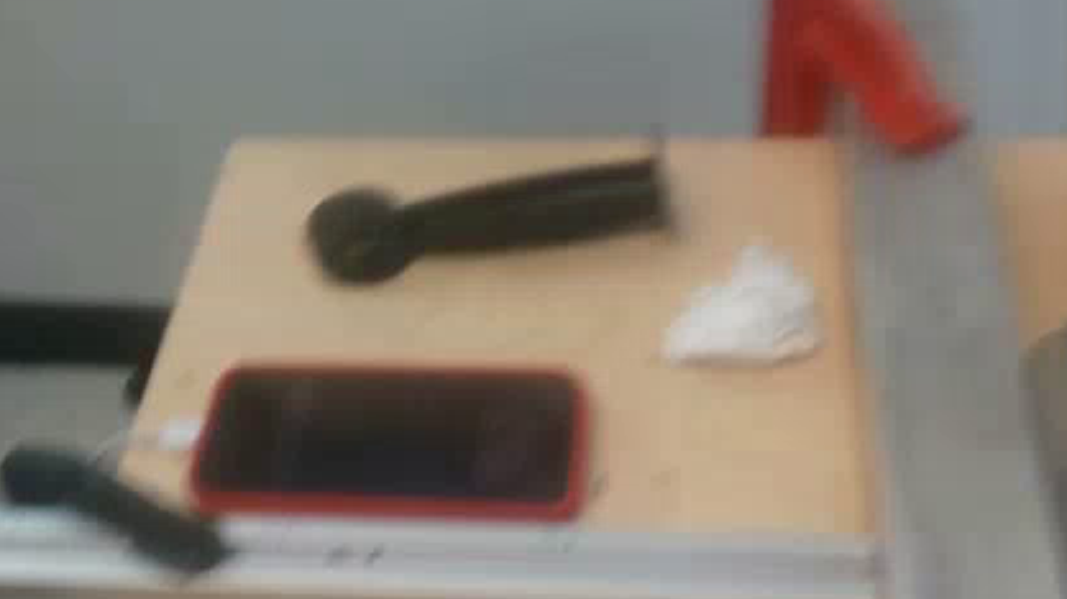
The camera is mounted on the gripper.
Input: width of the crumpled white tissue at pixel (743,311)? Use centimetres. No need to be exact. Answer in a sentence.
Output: The width across the crumpled white tissue at pixel (743,311) works out to 5 centimetres.
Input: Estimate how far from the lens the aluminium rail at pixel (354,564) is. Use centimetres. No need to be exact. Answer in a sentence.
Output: The range from the camera to the aluminium rail at pixel (354,564) is 53 centimetres.
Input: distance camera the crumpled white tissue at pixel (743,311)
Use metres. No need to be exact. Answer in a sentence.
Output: The distance between the lens and the crumpled white tissue at pixel (743,311) is 0.61 metres.
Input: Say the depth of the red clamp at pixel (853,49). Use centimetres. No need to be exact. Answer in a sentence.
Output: The range from the camera to the red clamp at pixel (853,49) is 65 centimetres.
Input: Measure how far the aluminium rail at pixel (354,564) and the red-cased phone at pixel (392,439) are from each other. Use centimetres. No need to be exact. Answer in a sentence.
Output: Between the aluminium rail at pixel (354,564) and the red-cased phone at pixel (392,439), the distance is 7 centimetres.
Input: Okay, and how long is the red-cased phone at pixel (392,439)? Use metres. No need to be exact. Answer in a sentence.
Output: In the real world, the longest dimension of the red-cased phone at pixel (392,439) is about 0.15 metres.
